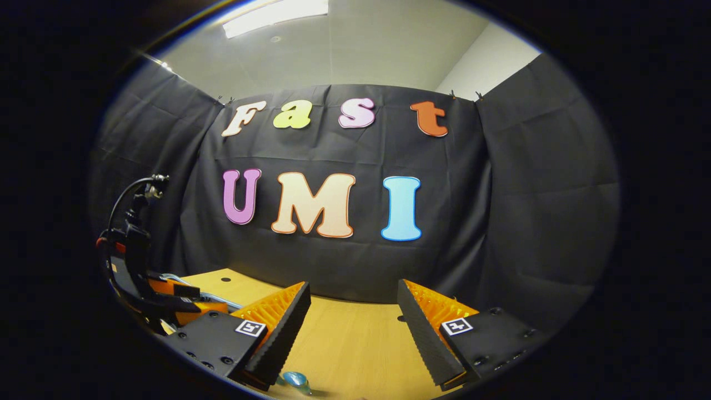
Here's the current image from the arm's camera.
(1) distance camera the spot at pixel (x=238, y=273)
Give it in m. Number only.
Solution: 0.791
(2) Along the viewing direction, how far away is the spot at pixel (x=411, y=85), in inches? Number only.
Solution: 76.7
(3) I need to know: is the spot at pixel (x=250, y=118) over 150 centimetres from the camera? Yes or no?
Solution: no
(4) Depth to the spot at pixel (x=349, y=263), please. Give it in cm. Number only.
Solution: 72.7
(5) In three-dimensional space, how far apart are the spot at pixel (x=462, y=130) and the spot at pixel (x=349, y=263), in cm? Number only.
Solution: 97.1
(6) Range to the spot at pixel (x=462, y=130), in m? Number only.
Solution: 0.772
